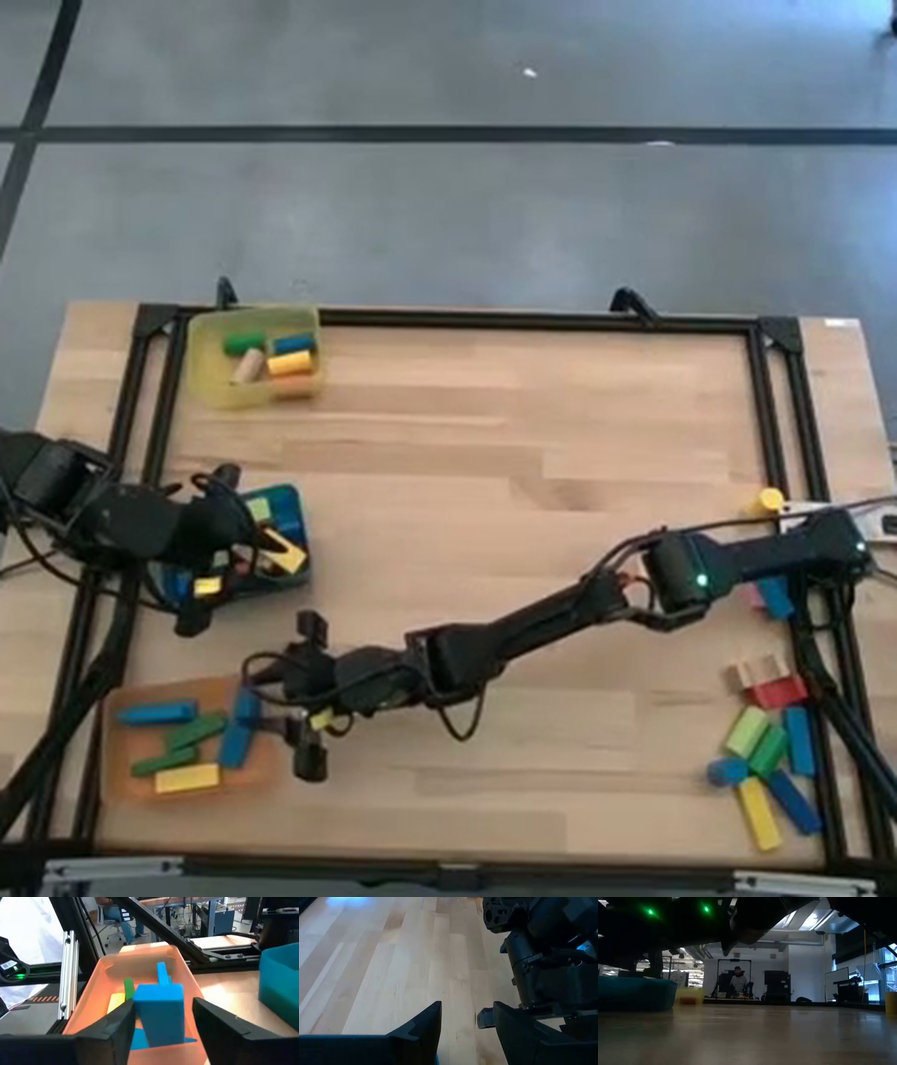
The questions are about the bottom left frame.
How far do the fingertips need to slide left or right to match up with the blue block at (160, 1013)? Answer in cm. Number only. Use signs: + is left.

0.3

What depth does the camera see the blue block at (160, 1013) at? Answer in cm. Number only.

10.0

